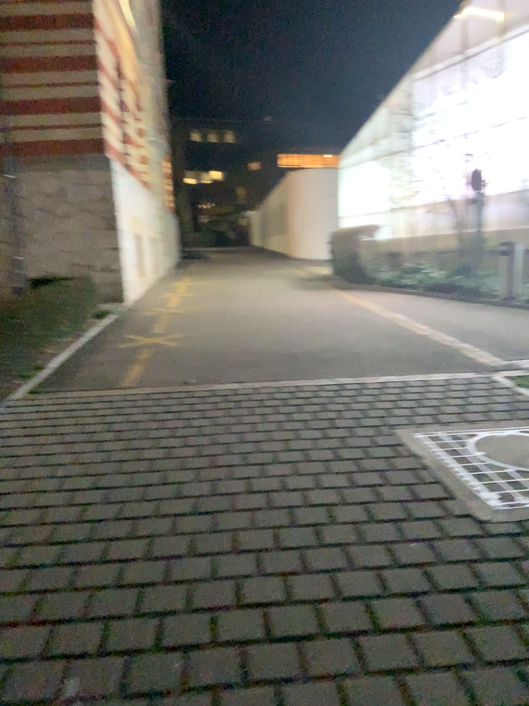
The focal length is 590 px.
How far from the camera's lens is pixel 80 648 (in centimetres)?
206

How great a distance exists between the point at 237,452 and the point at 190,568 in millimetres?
1366

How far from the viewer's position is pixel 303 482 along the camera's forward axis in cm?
340

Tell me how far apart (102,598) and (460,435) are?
2647 millimetres

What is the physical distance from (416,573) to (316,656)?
66cm

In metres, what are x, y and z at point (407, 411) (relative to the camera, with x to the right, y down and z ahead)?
(1.14, 0.52, 4.63)

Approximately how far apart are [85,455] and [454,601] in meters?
2.50

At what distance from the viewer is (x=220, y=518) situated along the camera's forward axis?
2.99m

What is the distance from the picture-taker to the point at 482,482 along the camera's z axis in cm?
330

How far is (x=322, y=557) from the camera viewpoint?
2.61 metres

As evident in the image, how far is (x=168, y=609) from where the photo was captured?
226 centimetres

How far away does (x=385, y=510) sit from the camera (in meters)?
3.03

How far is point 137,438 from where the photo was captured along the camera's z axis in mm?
4152

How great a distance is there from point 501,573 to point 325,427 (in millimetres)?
1960

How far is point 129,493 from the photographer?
10.8 feet

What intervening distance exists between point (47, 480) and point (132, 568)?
3.90ft

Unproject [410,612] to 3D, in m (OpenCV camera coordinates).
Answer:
(0.56, 1.01, 2.21)

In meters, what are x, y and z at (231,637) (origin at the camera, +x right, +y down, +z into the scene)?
(-0.11, 1.04, 2.10)
